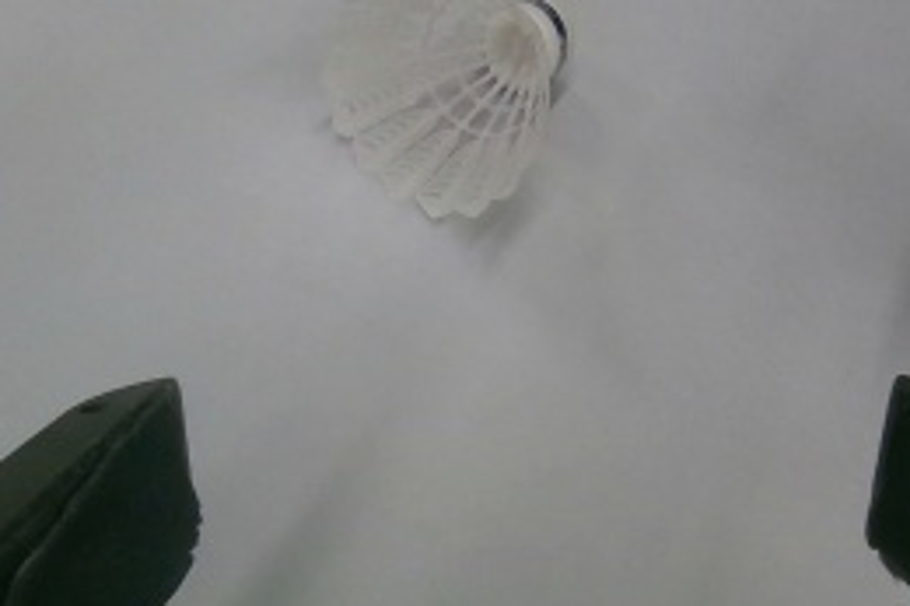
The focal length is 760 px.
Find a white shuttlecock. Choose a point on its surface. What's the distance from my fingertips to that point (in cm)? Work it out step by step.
Where the fingertips would meet: at (521, 414), depth ≈ 11.4 cm
White shuttlecock: at (446, 57), depth ≈ 24.0 cm
Forward = object depth − fingertip depth = 24.0 − 11.4 = 12.6 cm
Right of the fingertips ≈ -1.3 cm
Down from the fingertips ≈ -10.4 cm
Straight-line distance = √(forward² + right² + down²) = √(12.6² + (-1.3)² + (-10.4)²) = 16.4 cm
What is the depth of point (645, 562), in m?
0.18
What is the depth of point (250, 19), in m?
0.23
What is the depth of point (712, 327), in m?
0.22
